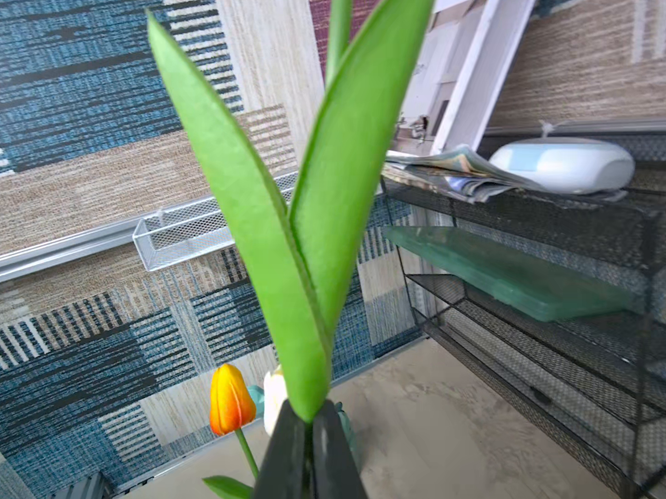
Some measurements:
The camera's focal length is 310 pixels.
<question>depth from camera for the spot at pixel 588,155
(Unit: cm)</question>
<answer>26.6cm.</answer>
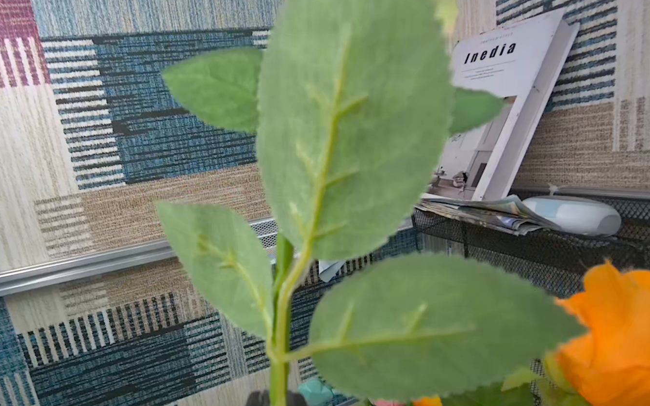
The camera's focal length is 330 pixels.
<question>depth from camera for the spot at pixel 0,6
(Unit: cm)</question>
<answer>41.3cm.</answer>
